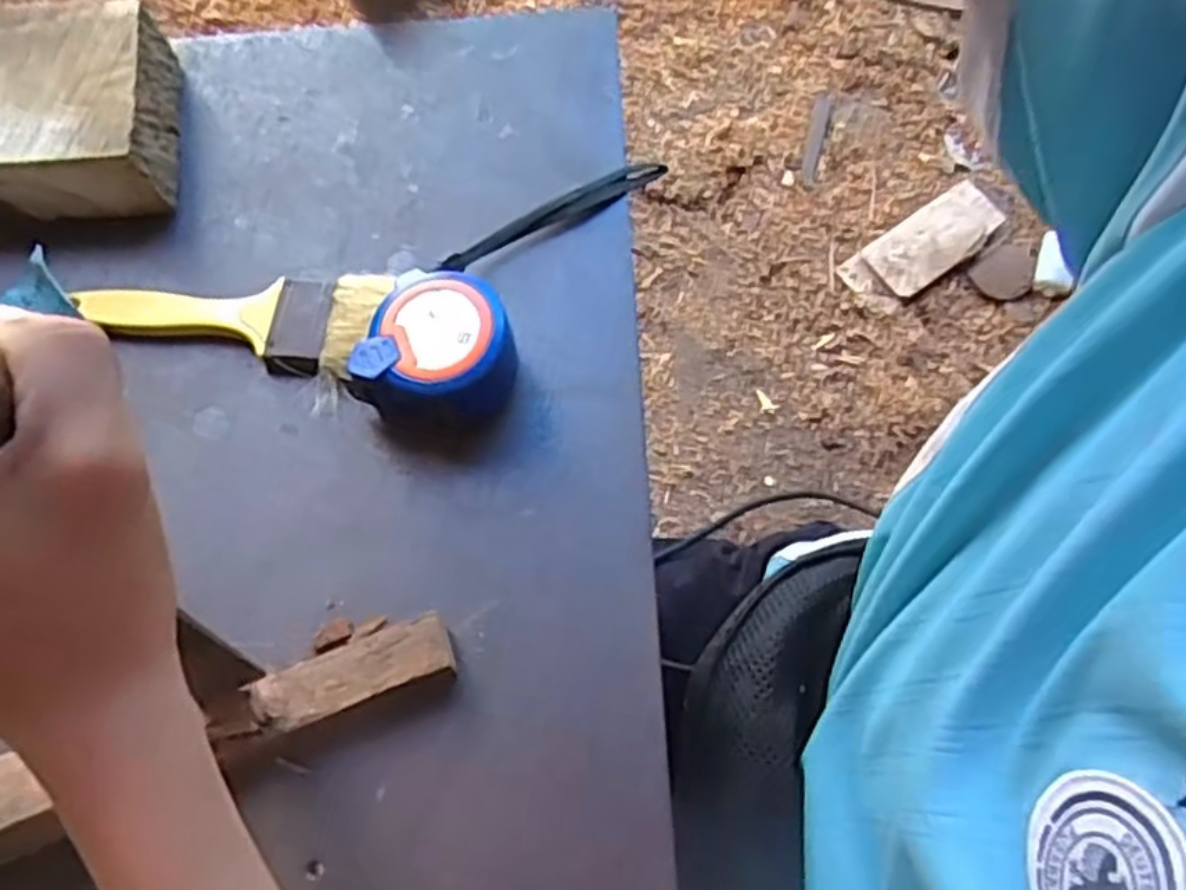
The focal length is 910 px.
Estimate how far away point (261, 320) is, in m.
0.425
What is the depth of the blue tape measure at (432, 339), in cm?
40.2
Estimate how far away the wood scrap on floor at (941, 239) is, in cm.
126.2
